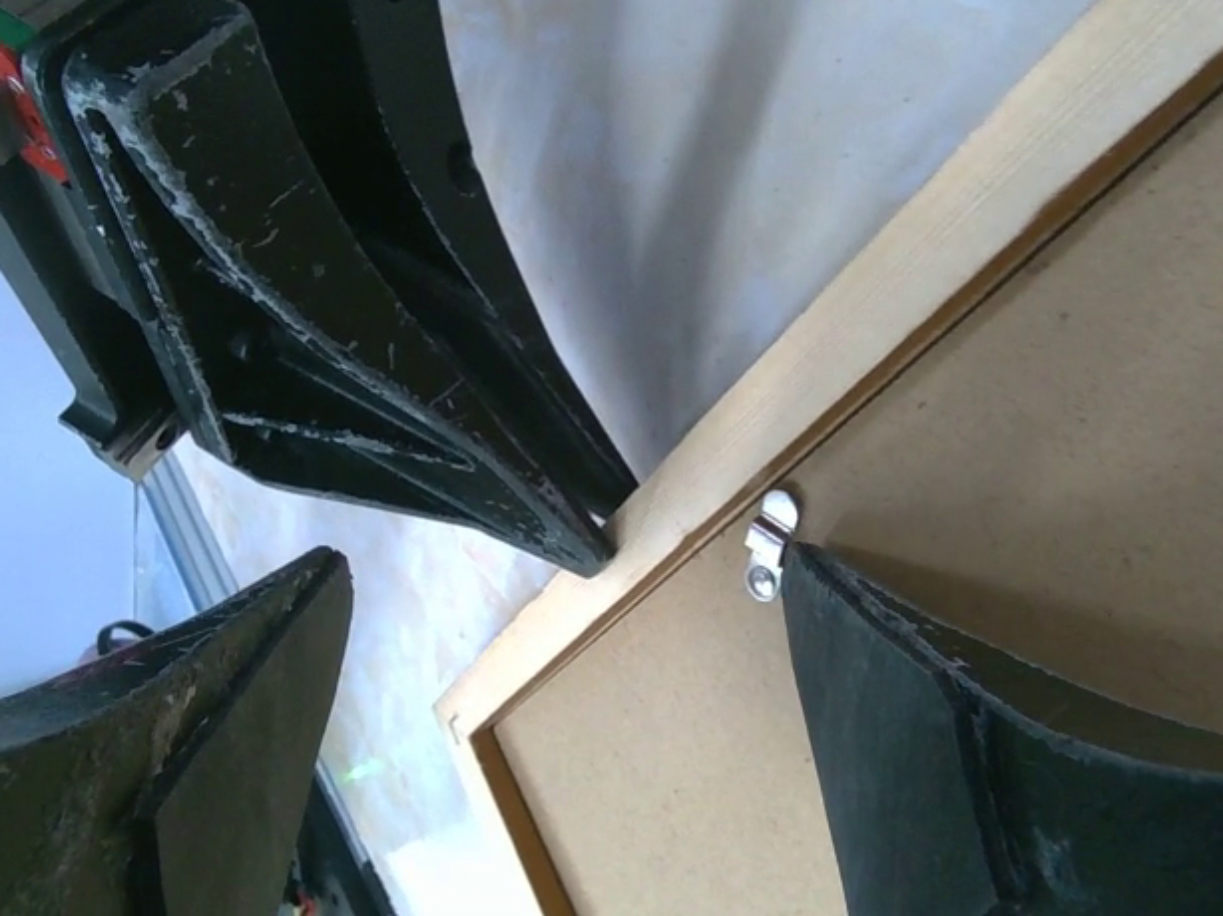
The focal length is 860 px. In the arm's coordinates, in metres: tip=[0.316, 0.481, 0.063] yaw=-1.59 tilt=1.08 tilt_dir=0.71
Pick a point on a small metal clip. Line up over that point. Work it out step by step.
Small metal clip: pixel (779, 508)
Where the gripper would land: (690, 535)
Error right in the picture: about 0.021 m
Error up in the picture: about 0.009 m
Picture right, in the arm's axes = (cos(yaw), sin(yaw)) = (cos(-1.59), sin(-1.59)) = (-0.019, -1.000)
Picture up, in the arm's axes = (-sin(yaw), cos(yaw)) = (1.000, -0.019)
Move = error right * picture right + error up * picture up = 0.021 * (-0.019, -1.000) + 0.009 * (1.000, -0.019) = (0.009, -0.021) m
Target = tip + move = (0.316, 0.481) + (0.009, -0.021) = (0.325, 0.460) m
Length of the move = sqrt(0.009^2 + (-0.021)^2) = 0.023 m
Already lined up (within 0.02 m)? 0.023 >= 0.02, so no
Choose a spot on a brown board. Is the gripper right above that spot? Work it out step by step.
Brown board: pixel (1132, 478)
Where the gripper would land: (690, 535)
Error right in the picture: about 0.076 m
Error up in the picture: about 0.022 m
Picture right, in the arm's axes = (cos(yaw), sin(yaw)) = (cos(-1.59), sin(-1.59)) = (-0.019, -1.000)
Picture up, in the arm's axes = (-sin(yaw), cos(yaw)) = (1.000, -0.019)
Move = error right * picture right + error up * picture up = 0.076 * (-0.019, -1.000) + 0.022 * (1.000, -0.019) = (0.021, -0.076) m
Target = tip + move = (0.316, 0.481) + (0.021, -0.076) = (0.337, 0.405) m
Length of the move = sqrt(0.021^2 + (-0.076)^2) = 0.079 m
Lined up (within 0.02 m)? 0.079 >= 0.02, so no
